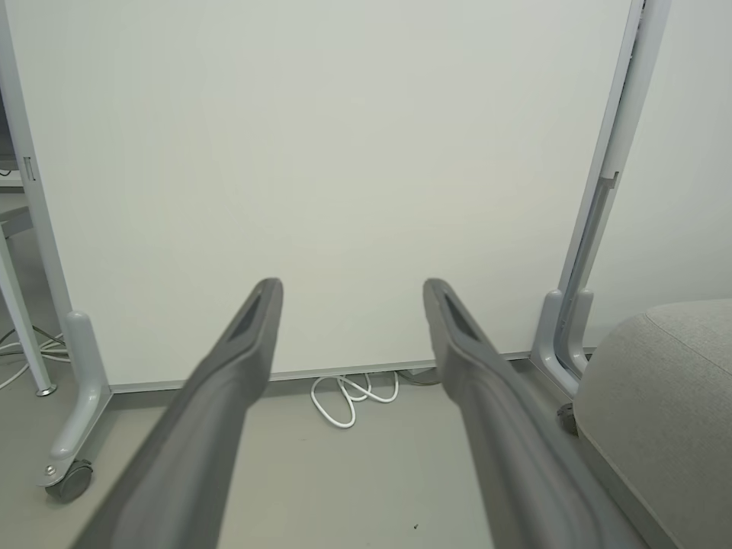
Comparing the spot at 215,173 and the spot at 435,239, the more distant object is the spot at 435,239.
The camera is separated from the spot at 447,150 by 650 mm.
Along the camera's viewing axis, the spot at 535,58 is 610 mm out.
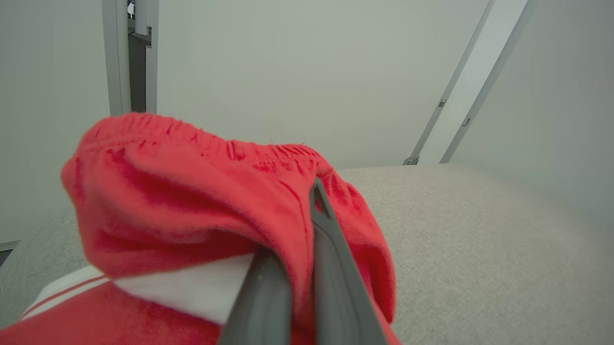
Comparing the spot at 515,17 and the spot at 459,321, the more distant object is the spot at 515,17.
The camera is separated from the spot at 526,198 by 545 mm.
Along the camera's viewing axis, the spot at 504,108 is 737 mm out.
